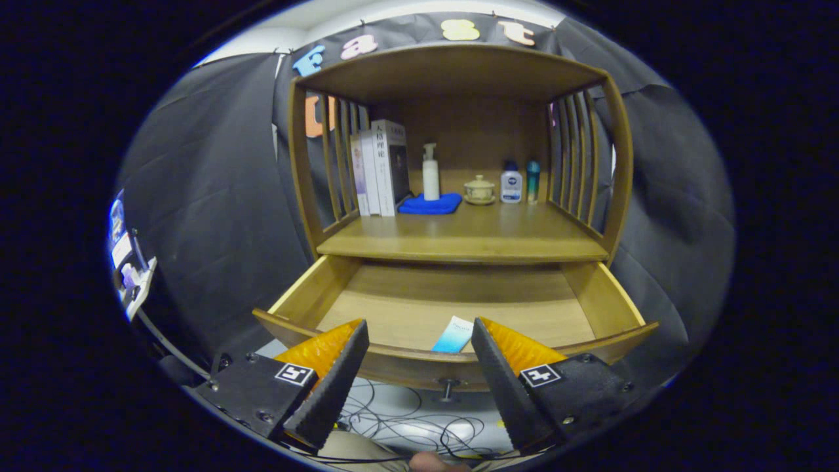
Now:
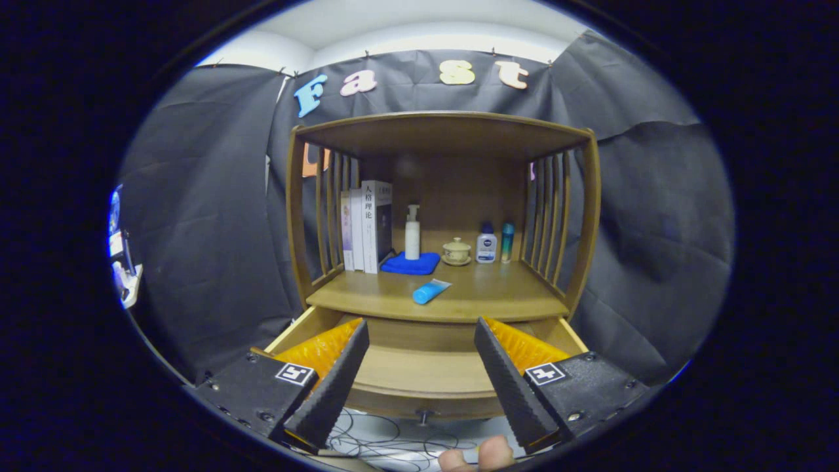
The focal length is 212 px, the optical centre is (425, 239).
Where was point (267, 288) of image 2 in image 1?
[285, 253]
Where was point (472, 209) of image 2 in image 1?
[494, 148]
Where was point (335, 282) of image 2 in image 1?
[350, 228]
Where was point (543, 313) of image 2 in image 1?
[581, 254]
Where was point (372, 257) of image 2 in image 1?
[388, 198]
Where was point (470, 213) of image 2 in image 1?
[491, 153]
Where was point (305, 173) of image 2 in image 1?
[312, 130]
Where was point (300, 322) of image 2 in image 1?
[310, 275]
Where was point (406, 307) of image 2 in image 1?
[429, 248]
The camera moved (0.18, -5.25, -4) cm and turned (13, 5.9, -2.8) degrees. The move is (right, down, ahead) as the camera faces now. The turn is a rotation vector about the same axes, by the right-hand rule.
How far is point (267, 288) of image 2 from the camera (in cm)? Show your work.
Match in image 1: (285, 253)
Lens distortion: too large to triangulate
Estimated depth ~ 93.8 cm
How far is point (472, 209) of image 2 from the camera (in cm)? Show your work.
Match in image 1: (494, 148)
Lens distortion: too large to triangulate
Estimated depth ~ 62.6 cm
